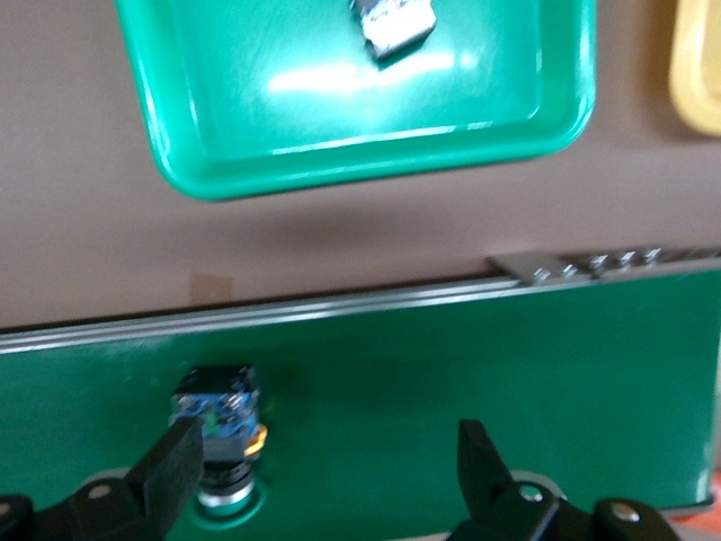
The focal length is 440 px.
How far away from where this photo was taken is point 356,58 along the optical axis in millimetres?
259

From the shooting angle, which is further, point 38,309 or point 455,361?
point 38,309

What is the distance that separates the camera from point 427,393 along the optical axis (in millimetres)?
239

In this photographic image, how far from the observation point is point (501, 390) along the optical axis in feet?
0.784

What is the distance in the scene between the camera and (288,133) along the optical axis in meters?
0.269

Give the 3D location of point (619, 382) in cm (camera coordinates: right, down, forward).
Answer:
(14.2, 6.1, 24.0)

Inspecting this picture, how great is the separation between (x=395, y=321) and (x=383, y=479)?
98 millimetres

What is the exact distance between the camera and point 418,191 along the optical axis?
0.919 ft

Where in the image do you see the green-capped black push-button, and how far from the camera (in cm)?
(220, 434), 21.0 cm

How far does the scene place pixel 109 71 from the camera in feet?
0.850

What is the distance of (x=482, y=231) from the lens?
288 millimetres

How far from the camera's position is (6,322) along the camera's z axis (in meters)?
0.299

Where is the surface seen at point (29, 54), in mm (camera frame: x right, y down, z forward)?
(-198, -129, 257)

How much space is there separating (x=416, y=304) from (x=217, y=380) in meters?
0.108

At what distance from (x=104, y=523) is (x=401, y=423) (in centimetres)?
17.1

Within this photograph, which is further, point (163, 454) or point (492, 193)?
point (492, 193)

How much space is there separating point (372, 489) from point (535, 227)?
194 mm

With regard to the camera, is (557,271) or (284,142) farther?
(284,142)
